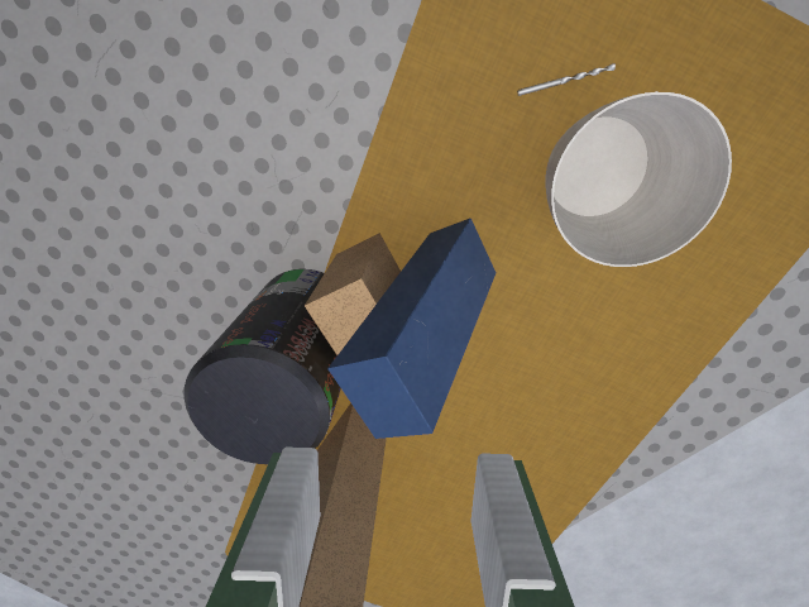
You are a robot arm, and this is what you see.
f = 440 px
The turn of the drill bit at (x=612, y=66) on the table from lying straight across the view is 14°.
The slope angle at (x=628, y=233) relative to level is 78°.
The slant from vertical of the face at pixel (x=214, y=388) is 90°.
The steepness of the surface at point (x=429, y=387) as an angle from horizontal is 71°.
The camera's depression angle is 65°.
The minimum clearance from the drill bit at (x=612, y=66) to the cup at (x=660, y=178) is 2 cm.
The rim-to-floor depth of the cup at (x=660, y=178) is 6 cm.
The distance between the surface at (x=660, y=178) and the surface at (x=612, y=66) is 7 cm.
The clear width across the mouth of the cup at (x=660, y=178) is 8 cm.
